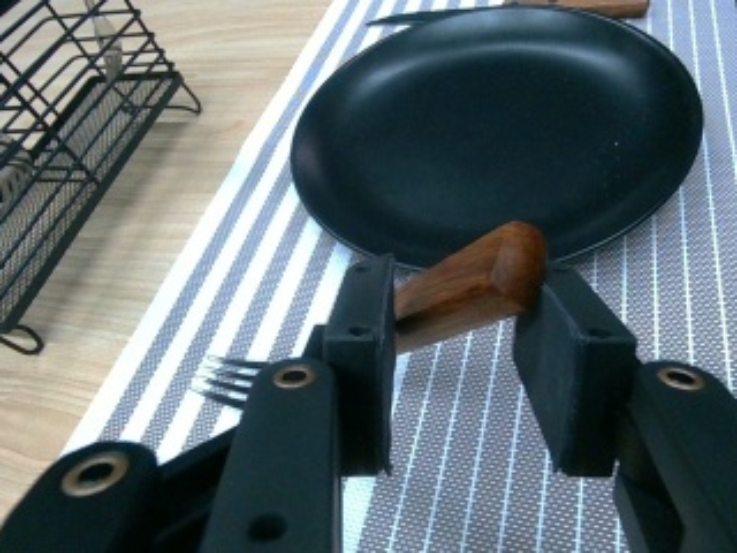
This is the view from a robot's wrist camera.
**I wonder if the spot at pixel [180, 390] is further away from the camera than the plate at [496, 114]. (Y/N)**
N

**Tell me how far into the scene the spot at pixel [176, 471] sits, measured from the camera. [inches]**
Around 2.6 inches

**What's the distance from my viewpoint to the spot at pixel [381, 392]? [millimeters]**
Around 77 millimeters

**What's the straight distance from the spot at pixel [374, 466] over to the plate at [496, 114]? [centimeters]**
Around 25.4 centimeters

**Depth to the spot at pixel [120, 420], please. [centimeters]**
Around 24.4 centimeters

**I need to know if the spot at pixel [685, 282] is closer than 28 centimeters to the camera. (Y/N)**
Y

